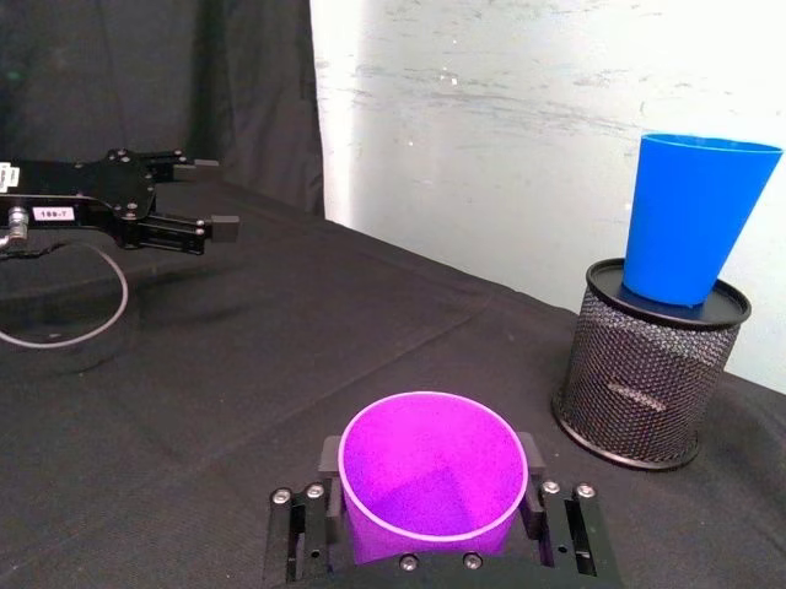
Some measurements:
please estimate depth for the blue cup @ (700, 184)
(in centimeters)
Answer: Approximately 22.5 cm.
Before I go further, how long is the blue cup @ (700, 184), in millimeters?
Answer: I'd put the blue cup @ (700, 184) at 92 mm.
